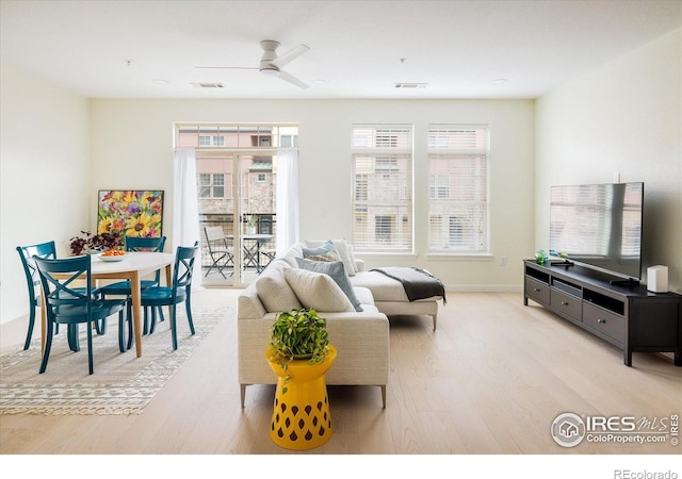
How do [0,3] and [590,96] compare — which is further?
[590,96]

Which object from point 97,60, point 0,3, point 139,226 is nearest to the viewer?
point 0,3

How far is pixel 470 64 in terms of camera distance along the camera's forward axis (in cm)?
437

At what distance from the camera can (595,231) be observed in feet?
13.3

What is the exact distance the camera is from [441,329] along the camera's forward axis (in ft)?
13.6

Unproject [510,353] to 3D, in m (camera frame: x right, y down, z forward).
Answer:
(1.43, 0.97, 3.46)

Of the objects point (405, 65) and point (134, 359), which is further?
point (405, 65)

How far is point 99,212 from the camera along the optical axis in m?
5.92

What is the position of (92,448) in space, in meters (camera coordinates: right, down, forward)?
(-1.25, 1.05, 2.06)

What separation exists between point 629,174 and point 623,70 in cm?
104

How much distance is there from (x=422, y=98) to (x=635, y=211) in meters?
3.18

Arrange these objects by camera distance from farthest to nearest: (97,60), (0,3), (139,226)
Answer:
(139,226)
(97,60)
(0,3)

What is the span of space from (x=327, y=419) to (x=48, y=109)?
520 cm

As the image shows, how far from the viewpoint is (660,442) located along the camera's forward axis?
2.13 metres

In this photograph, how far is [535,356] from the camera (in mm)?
3412

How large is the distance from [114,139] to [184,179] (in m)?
1.15

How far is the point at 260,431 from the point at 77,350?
7.06 ft

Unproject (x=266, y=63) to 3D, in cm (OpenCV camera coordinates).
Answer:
(-67, -158, 369)

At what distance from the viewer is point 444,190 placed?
19.8ft

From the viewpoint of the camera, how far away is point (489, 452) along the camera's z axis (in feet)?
6.65

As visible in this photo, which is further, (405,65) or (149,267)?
(405,65)

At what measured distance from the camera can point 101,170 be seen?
19.5 feet

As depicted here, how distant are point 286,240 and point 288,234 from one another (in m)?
0.08
